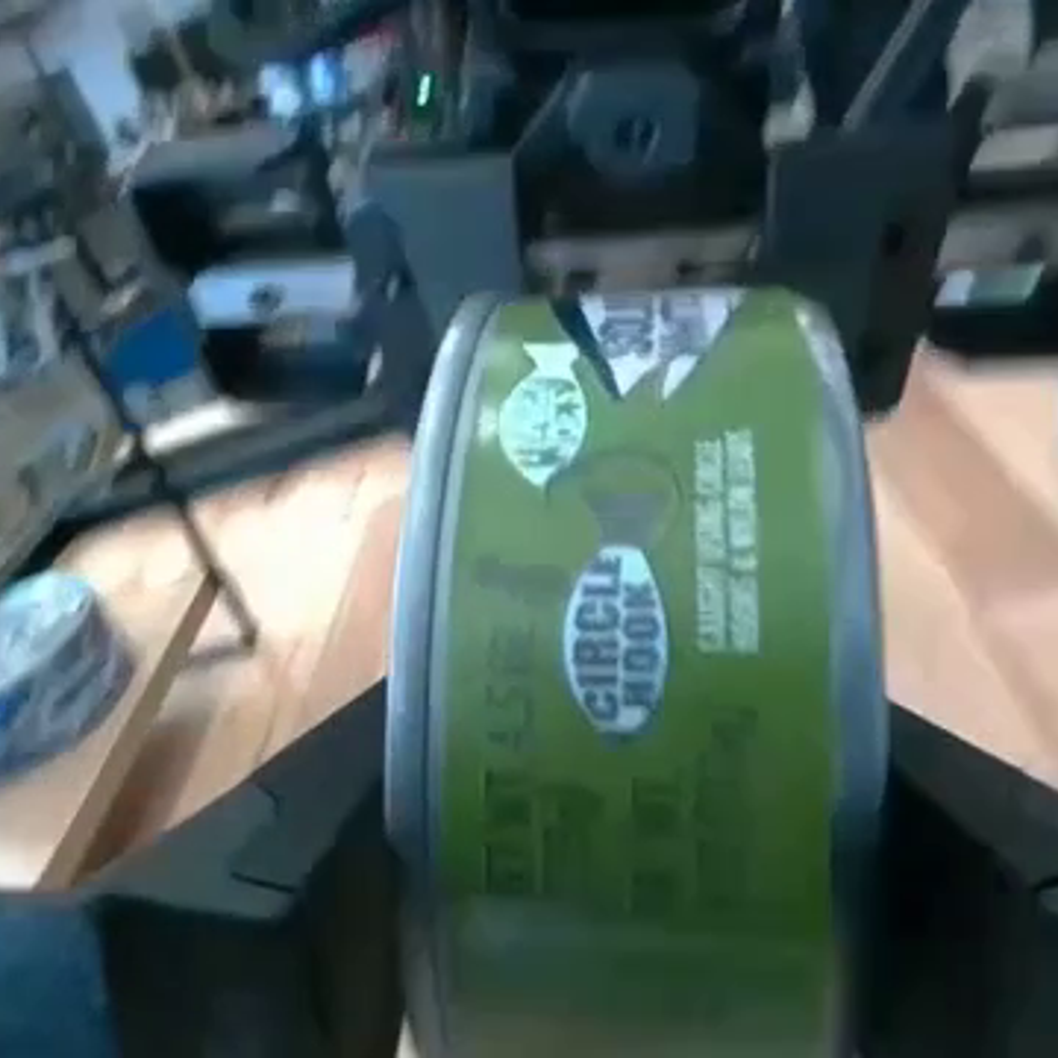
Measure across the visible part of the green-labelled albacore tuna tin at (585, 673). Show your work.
Actual size ≈ 3.8 cm
Edge pixels: (392, 673), (880, 673)
Size in the image = 880 − 392 = 488 px
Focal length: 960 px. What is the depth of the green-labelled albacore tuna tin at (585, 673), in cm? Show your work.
Distance from the camera = focal length × actual size / size in the image = 960 × 3.8 / 488 = 7.5 cm
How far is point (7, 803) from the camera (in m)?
0.33
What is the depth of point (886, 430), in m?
0.43
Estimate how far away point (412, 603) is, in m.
0.08
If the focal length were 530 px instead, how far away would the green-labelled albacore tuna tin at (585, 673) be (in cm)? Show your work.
Distance from the camera = focal length × actual size / size in the image = 530 × 3.8 / 488 = 4.1 cm
